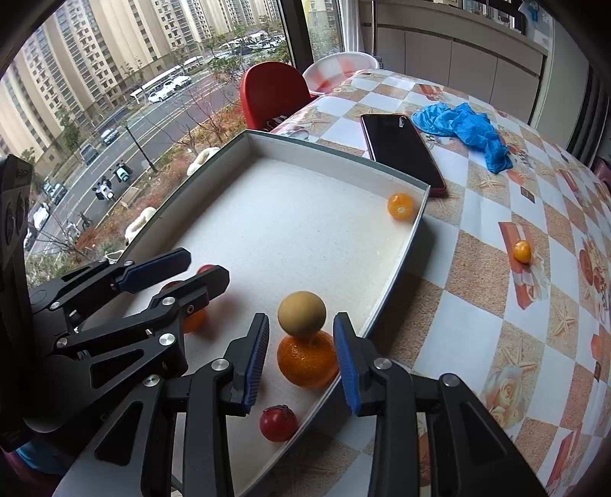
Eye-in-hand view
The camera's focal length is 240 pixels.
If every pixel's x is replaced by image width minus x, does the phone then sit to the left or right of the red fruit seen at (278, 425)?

Left

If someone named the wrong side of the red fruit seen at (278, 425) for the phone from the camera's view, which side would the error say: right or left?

Left

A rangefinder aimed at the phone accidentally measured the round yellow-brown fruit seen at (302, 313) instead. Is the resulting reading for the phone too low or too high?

Too low

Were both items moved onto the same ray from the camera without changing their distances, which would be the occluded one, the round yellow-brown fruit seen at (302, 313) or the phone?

The phone

